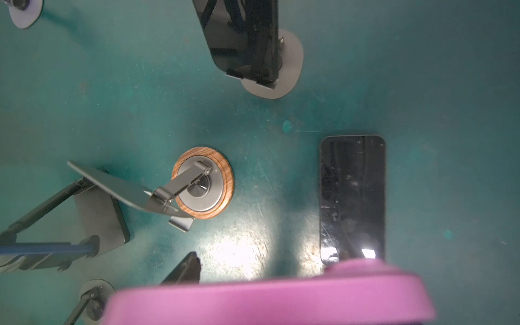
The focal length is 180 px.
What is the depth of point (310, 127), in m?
0.227
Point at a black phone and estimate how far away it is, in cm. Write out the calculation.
Position in the image: (353, 156)
Edge pixels: (320, 200), (384, 200)
Apparent span = 384 − 320 = 64 px
Actual span ≈ 7.0 cm
Depth = focal length × actual span / apparent span = 180 × 7.0 / 64 = 19.7 cm
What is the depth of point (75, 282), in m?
0.312
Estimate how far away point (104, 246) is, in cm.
29.3
